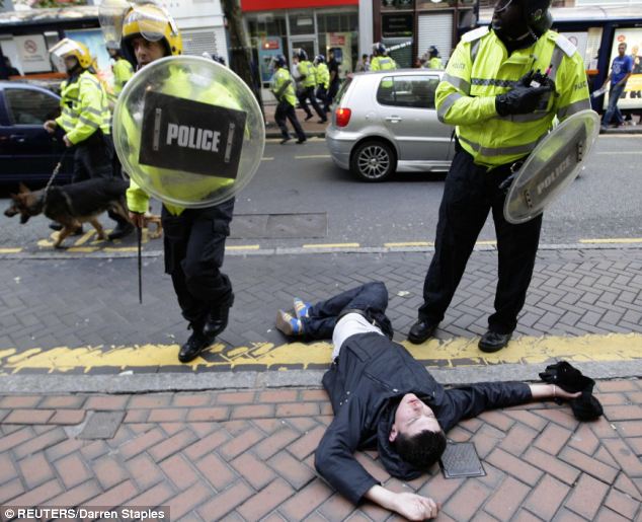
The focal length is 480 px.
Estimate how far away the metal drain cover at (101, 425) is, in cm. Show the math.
Edges: (78, 437), (124, 412)
True size ≈ 30.1 cm
Apparent size = sqrt((124 - 78)^2 + (437 - 412)^2) = 52 px
Depth = focal length * true size / apparent size = 480 * 30.1 / 52 = 277.8 cm
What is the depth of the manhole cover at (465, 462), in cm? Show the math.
Edges: (439, 463), (482, 463)
True size ≈ 21.8 cm
Apparent size = 482 - 439 = 43 px
Depth = focal length * true size / apparent size = 480 * 21.8 / 43 = 243.3 cm
